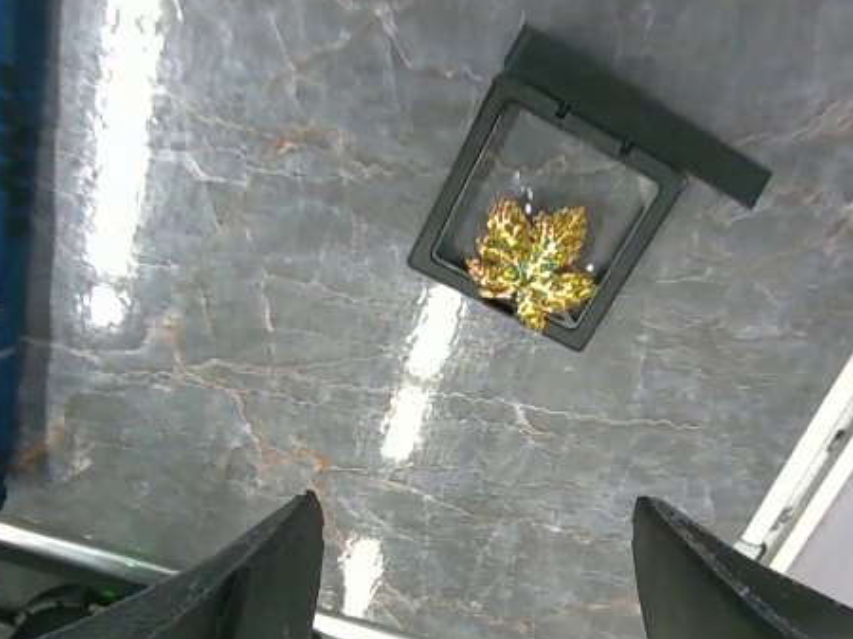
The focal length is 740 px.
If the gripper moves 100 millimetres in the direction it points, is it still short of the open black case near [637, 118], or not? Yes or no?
yes
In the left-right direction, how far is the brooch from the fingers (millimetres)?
right 18 millimetres
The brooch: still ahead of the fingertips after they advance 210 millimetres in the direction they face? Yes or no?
no
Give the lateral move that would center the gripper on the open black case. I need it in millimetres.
right 51 millimetres
